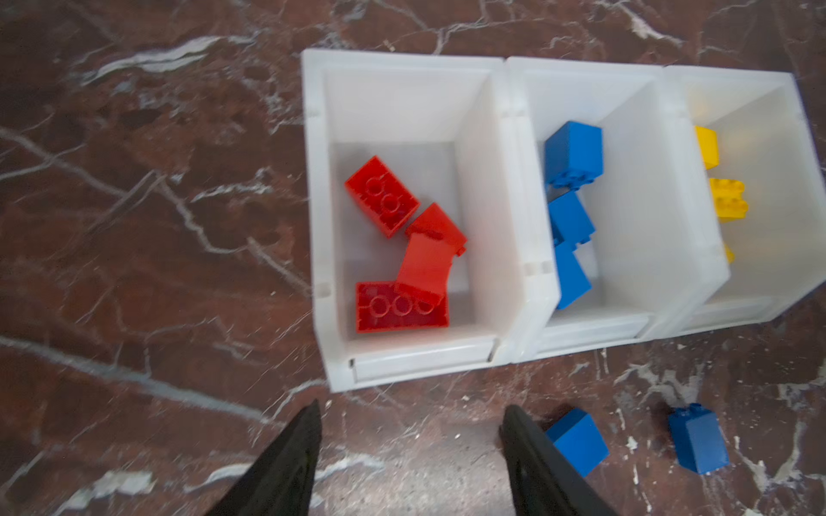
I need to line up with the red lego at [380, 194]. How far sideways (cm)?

Left: 2.2cm.

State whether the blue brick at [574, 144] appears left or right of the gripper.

Right.

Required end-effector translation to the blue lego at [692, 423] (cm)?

Right: 22.9cm, down: 13.1cm and forward: 9.0cm.

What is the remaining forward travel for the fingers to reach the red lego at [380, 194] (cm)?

14.3cm.

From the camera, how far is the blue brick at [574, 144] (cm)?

23.3cm.

